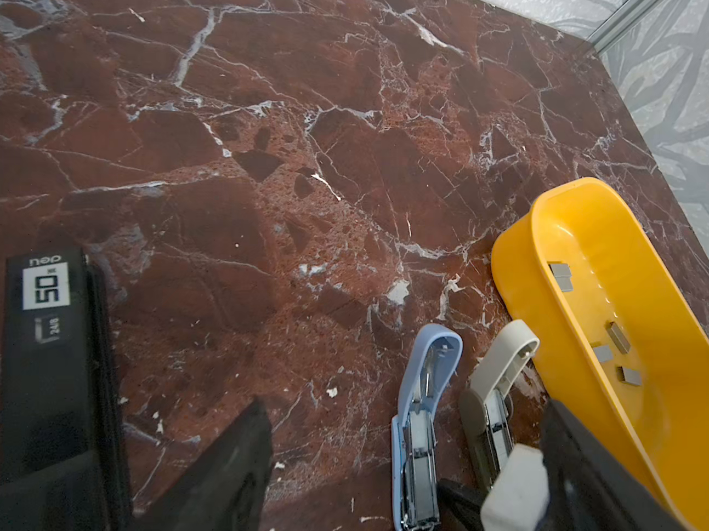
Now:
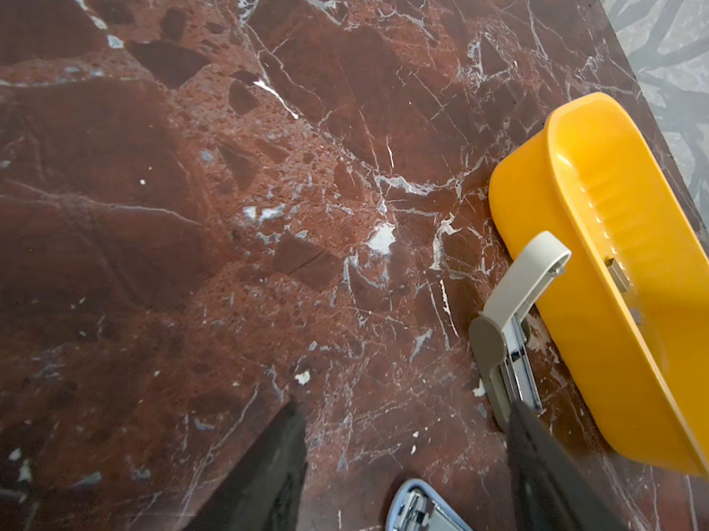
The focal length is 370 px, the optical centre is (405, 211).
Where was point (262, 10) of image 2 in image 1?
[320, 123]
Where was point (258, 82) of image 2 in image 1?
[314, 175]
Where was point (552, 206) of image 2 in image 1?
[537, 272]
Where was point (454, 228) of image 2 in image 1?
[459, 287]
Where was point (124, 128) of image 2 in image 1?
[228, 209]
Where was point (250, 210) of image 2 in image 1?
[303, 267]
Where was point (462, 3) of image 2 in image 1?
[477, 101]
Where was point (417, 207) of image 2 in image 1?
[428, 268]
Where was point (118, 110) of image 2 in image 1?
[225, 198]
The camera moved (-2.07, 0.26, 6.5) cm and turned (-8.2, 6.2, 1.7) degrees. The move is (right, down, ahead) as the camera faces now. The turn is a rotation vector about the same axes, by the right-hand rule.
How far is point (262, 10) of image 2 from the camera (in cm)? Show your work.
Match in image 1: (320, 123)
Lens distortion: small, but non-square pixels can throw off triangulation
Depth ≈ 21.2 cm
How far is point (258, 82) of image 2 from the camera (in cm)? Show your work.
Match in image 1: (314, 175)
Lens distortion: small, but non-square pixels can throw off triangulation
Depth ≈ 19.6 cm
